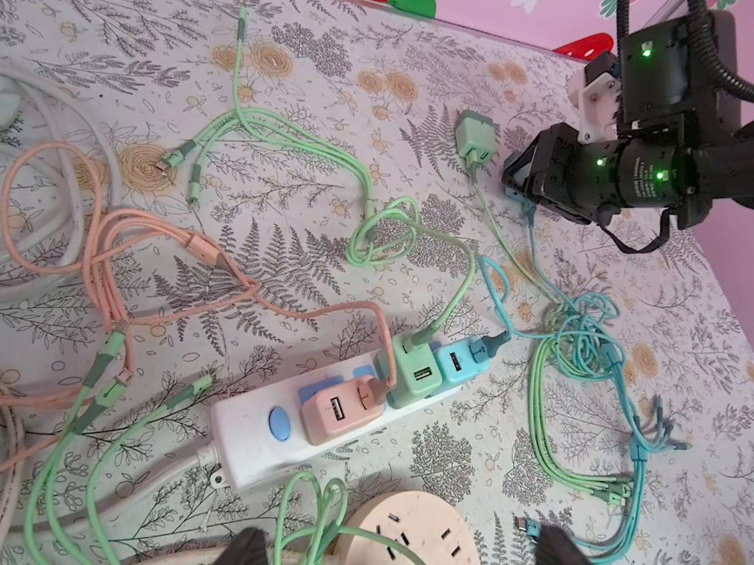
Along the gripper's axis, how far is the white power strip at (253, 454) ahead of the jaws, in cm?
13.7
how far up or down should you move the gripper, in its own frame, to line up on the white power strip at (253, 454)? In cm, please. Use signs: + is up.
-10.7
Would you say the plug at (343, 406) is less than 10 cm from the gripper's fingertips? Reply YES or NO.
NO
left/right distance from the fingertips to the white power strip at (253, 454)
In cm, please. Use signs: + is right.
-9.0
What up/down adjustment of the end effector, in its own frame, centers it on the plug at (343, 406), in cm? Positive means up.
-7.6
